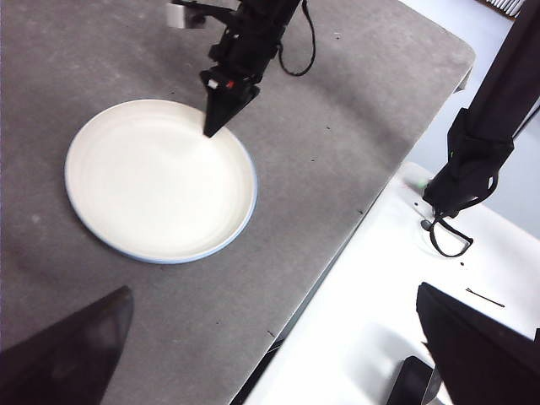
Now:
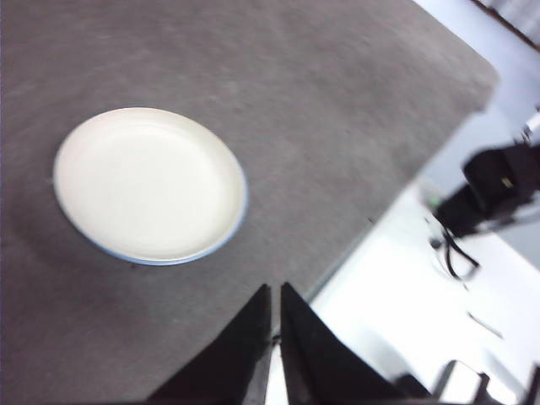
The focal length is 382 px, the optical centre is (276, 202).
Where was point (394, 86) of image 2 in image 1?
[369, 76]
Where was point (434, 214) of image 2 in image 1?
[422, 196]
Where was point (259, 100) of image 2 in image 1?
hidden
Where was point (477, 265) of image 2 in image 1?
[472, 240]
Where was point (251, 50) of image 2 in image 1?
hidden
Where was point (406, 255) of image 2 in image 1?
[399, 241]
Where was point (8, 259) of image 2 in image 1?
[7, 298]
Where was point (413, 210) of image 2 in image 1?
[399, 195]
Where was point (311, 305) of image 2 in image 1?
[310, 303]
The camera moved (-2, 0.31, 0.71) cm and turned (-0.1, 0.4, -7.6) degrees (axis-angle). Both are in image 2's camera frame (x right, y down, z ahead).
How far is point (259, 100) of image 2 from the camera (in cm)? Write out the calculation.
Match in image 1: hidden, so can't triangulate
Depth ≈ 60.1 cm
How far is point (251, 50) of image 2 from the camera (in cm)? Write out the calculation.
Match in image 1: hidden, so can't triangulate
Depth ≈ 66.0 cm
